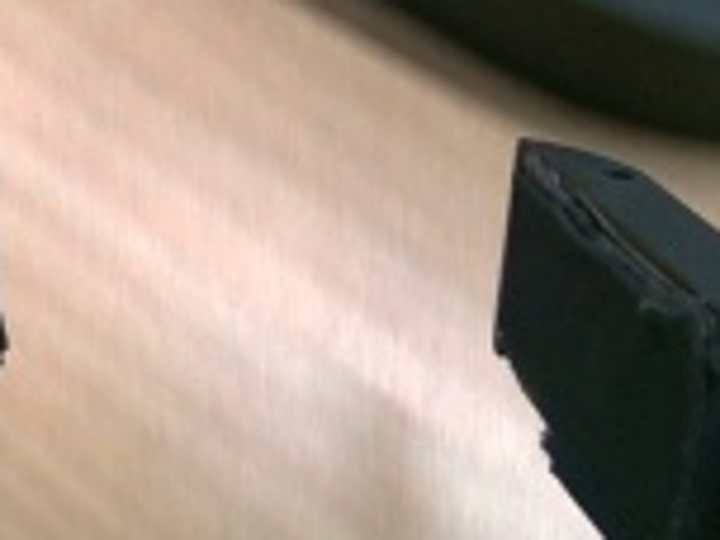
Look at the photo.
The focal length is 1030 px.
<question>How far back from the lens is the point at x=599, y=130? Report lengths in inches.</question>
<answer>6.9</answer>
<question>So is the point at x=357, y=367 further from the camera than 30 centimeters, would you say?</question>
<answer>No.</answer>
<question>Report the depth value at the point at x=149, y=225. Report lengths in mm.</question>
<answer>162</answer>
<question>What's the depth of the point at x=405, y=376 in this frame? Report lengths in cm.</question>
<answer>16.0</answer>
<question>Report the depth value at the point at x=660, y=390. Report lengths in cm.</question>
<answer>8.0</answer>
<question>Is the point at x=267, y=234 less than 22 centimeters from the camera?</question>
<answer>Yes.</answer>
